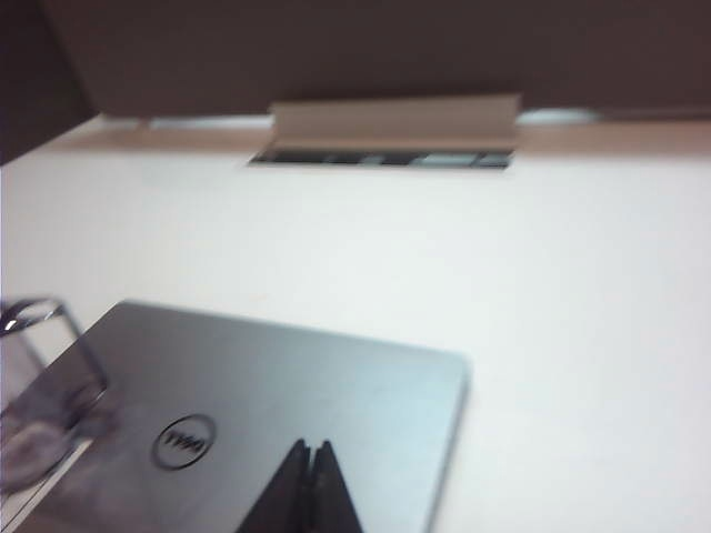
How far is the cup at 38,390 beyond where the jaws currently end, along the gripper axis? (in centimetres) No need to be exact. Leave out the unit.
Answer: 18
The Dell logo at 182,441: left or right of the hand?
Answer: left
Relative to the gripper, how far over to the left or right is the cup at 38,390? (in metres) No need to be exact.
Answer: left 0.21
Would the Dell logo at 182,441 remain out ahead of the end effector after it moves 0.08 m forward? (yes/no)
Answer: Yes
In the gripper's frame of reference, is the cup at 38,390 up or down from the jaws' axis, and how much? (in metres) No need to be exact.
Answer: down 0.17
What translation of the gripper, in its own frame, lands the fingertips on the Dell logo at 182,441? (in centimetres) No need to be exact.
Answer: left 11, down 18, forward 15
